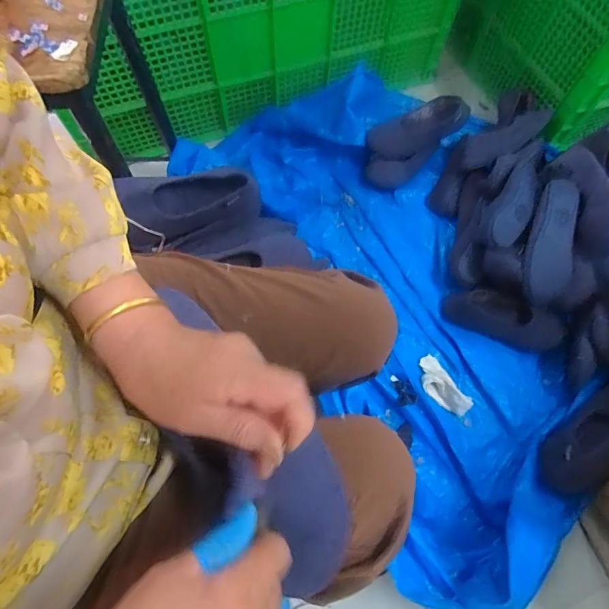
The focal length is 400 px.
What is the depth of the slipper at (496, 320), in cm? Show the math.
Edges: (445, 297), (562, 341)
True span across the line of sight: about 27.2 cm
Span in pixels = sqrt((562 - 445)^2 + (341 - 297)^2) = 125 px
Depth = focal length * true span / span in pixels = 400 * 27.2 / 125 = 87.0 cm
